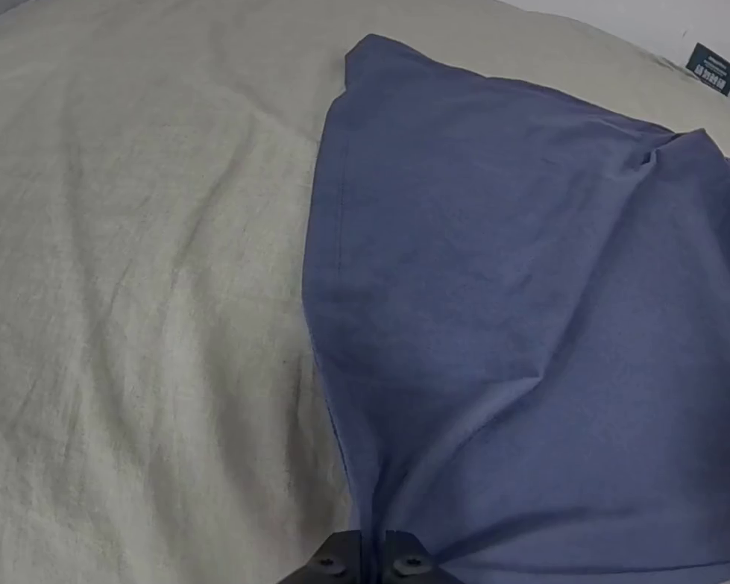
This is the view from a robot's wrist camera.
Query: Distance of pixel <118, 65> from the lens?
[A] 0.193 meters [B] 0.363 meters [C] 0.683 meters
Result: [B] 0.363 meters
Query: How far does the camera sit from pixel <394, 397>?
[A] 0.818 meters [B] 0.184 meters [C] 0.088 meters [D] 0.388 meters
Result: [B] 0.184 meters
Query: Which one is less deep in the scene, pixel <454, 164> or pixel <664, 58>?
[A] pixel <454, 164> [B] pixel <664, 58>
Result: [A] pixel <454, 164>
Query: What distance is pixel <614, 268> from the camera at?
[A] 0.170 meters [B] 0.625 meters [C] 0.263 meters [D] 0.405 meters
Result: [C] 0.263 meters
